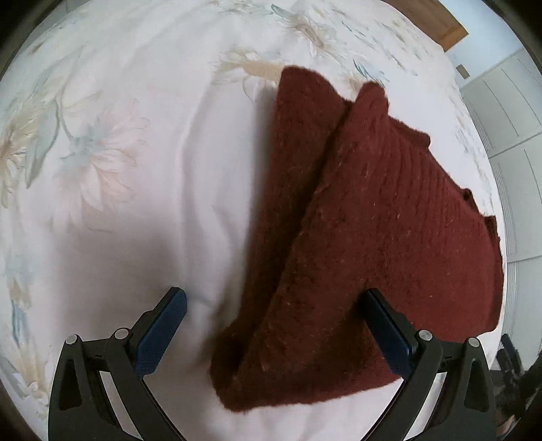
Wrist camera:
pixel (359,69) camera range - 20.5 cm.
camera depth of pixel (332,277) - 10.2 cm.
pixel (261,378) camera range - 8.5 cm.
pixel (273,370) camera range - 8.7 cm.
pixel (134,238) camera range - 9.3 cm.
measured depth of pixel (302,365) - 9.2 cm.
